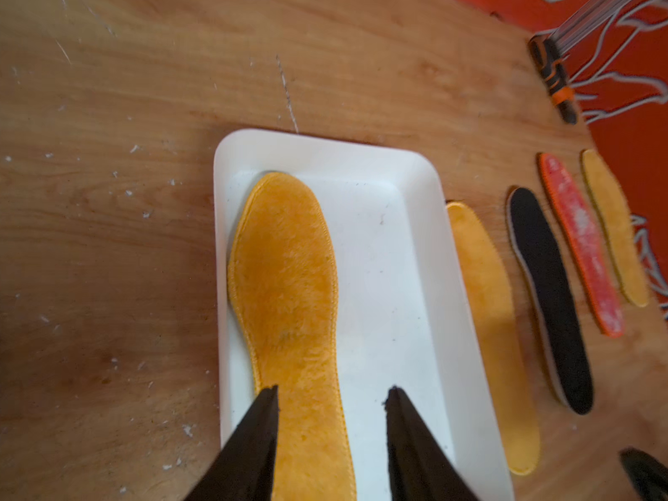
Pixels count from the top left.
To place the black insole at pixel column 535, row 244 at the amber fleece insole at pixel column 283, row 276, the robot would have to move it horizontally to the left in the image.
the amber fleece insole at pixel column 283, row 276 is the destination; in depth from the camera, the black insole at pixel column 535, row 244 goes closer
